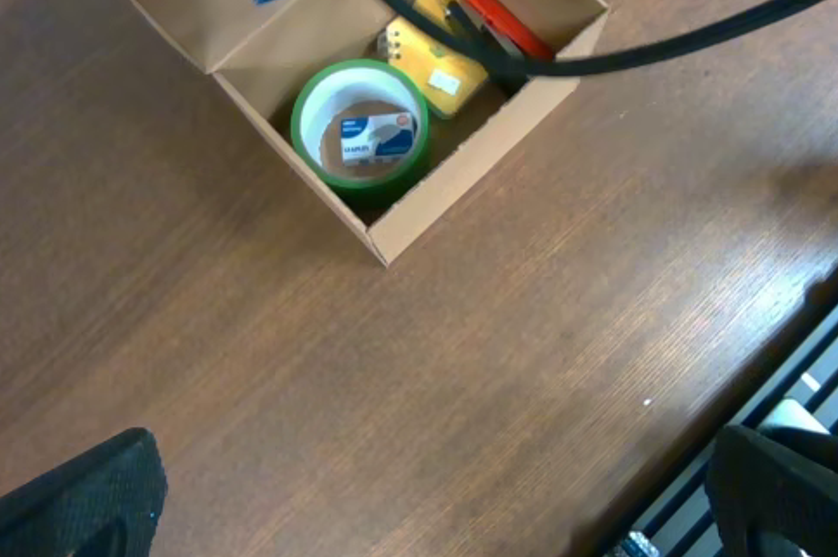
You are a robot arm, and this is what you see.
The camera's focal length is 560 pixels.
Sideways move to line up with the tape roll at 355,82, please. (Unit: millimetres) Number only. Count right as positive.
-60
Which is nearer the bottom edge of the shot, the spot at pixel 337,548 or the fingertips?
the spot at pixel 337,548
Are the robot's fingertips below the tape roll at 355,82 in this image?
yes
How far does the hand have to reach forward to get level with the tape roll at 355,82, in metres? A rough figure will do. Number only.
0.33
